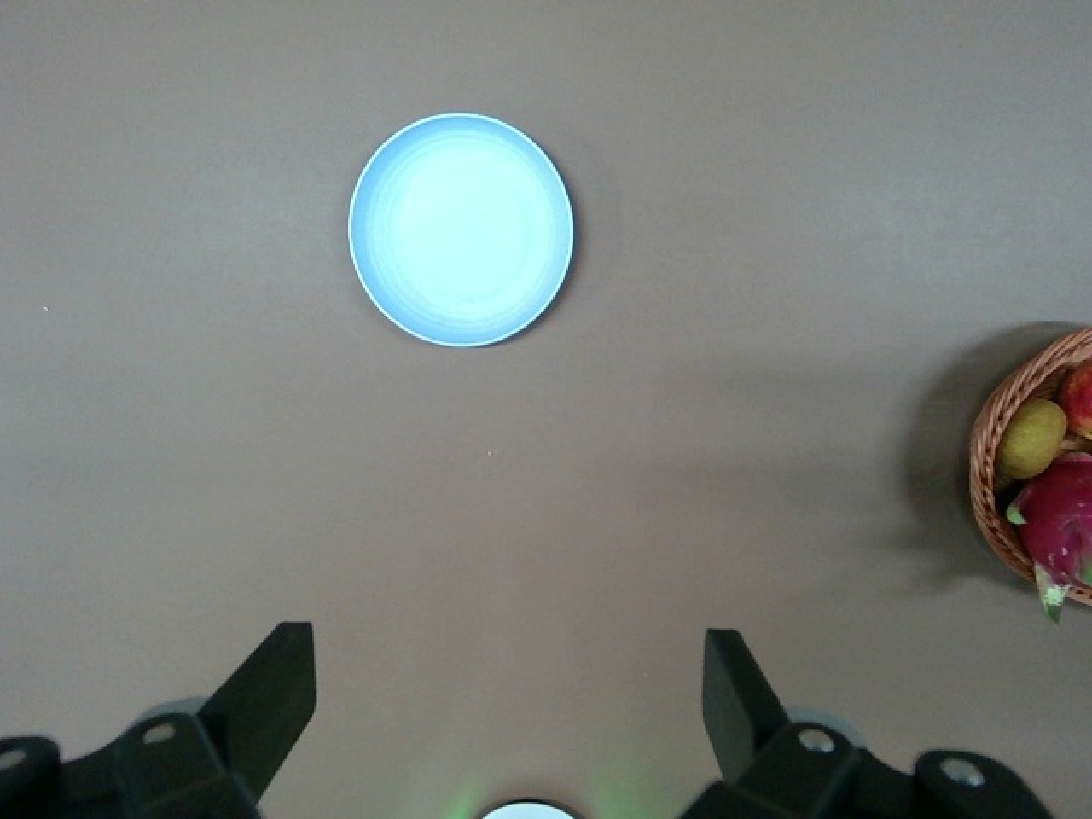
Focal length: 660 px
Query: How long does the yellow-green fruit measure from end to end (cm)? Roughly is fine.
Result: 7 cm
Query: Edge to edge, how wide is the blue plate at <461, 212> (cm)? Roughly is fine.
Result: 20 cm
Query: How wide is the yellow-green fruit where the fingers would close on it (cm)? Roughly is fine.
Result: 5 cm
Query: How far does the camera sit from the blue plate at <461, 212> (cm)? Roughly is fine.
Result: 59 cm
Query: how far is the yellow-green fruit at <1029, 444> from the blue plate at <461, 212> in real life
(Unit: cm) Roughly is fine.
Result: 52 cm
